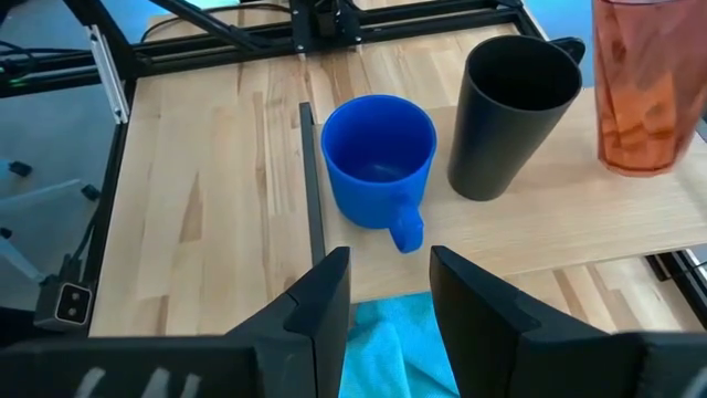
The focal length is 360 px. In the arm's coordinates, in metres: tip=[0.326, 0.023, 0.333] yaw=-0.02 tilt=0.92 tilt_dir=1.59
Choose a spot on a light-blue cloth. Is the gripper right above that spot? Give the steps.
Light-blue cloth: pixel (396, 363)
Going straight down, the gripper lands at: (387, 375)
Error right in the image ~ 0.009 m
Error up in the image ~ 0.011 m
Image right, in the arm's axes = (cos(yaw), sin(yaw)) = (cos(-0.02), sin(-0.02)) = (1.000, -0.020)
Image up, in the arm's axes = (-sin(yaw), cos(yaw)) = (0.020, 1.000)
Move = error right * image right + error up * image up = 0.009 * (1.000, -0.020) + 0.011 * (0.020, 1.000) = (0.009, 0.011) m
Goal = tip + move = (0.326, 0.023) + (0.009, 0.011) = (0.335, 0.034) m
Length of the move = sqrt(0.009**2 + 0.011**2) = 0.014 m
Lined up (within 0.02 m)? 0.014 < 0.02, so yes
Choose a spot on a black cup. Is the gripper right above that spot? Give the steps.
Black cup: pixel (521, 82)
Going straight down, the gripper lands at: (387, 375)
Error right in the image ~ 0.109 m
Error up in the image ~ 0.182 m
Image right, in the arm's axes = (cos(yaw), sin(yaw)) = (cos(-0.02), sin(-0.02)) = (1.000, -0.020)
Image up, in the arm's axes = (-sin(yaw), cos(yaw)) = (0.020, 1.000)
Move = error right * image right + error up * image up = 0.109 * (1.000, -0.020) + 0.182 * (0.020, 1.000) = (0.113, 0.180) m
Goal = tip + move = (0.326, 0.023) + (0.113, 0.180) = (0.439, 0.203) m
Length of the move = sqrt(0.113**2 + 0.180**2) = 0.213 m
Lined up (within 0.02 m)? 0.213 >= 0.02, so no
